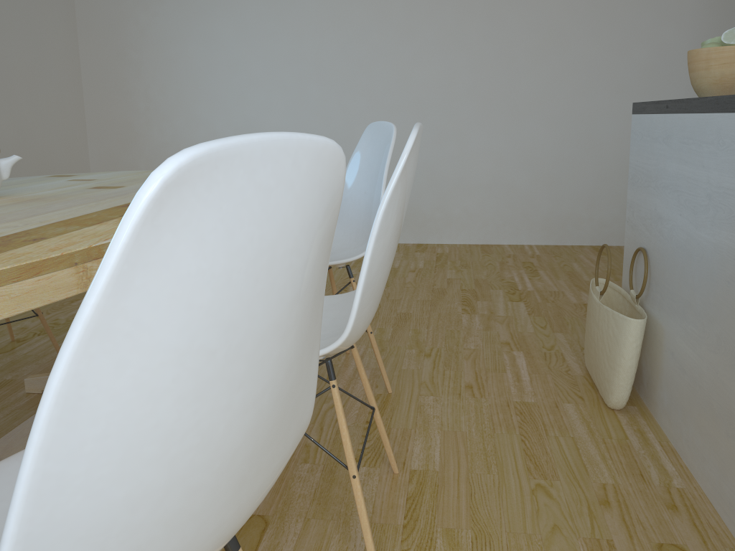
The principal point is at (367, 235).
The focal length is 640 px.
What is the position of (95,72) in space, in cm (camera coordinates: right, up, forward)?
(-204, 122, 475)

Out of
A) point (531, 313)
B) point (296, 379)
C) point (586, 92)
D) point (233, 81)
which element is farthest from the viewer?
point (233, 81)

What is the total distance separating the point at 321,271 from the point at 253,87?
4.18 metres

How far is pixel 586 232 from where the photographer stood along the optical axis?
4.49m

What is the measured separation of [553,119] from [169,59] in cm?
279

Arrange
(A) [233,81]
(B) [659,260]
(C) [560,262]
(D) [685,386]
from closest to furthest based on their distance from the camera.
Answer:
1. (D) [685,386]
2. (B) [659,260]
3. (C) [560,262]
4. (A) [233,81]

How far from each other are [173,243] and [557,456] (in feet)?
5.11

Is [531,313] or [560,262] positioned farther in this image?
[560,262]

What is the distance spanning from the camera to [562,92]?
14.2ft

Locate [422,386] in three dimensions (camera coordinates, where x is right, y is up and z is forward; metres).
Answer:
(0.19, -0.52, 2.19)

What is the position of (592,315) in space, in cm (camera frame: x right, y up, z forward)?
(75, -27, 212)

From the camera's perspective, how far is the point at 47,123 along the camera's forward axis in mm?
4380

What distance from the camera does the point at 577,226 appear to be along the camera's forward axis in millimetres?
4488

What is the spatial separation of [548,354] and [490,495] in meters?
1.01

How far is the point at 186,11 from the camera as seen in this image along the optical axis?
4.58 m

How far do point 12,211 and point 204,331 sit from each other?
1.08 meters

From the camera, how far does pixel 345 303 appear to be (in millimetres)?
1539

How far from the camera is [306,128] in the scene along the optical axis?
4617 millimetres

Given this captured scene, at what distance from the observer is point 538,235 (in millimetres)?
4537

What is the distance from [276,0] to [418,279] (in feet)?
7.51

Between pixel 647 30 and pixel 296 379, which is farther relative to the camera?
pixel 647 30

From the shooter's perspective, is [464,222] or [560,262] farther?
[464,222]

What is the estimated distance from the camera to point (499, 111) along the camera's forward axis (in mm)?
4418
